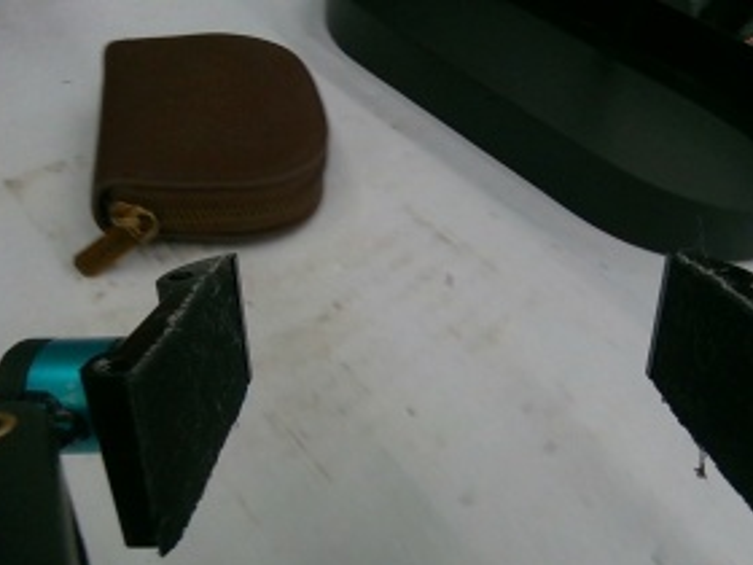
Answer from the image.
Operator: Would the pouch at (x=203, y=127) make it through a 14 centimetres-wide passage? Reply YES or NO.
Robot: YES
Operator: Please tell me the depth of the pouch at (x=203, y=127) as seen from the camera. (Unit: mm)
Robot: Roughly 214 millimetres from the viewpoint.
